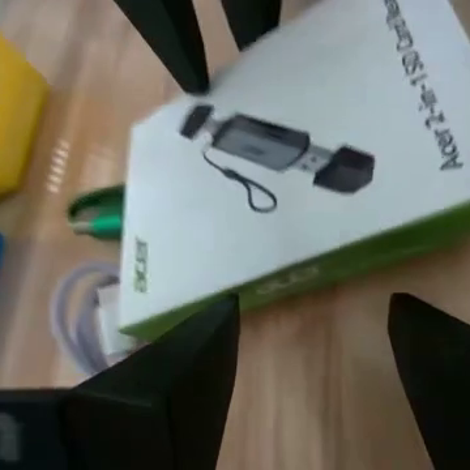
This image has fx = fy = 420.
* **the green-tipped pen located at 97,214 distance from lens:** 0.178 m
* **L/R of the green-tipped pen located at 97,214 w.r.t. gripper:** left
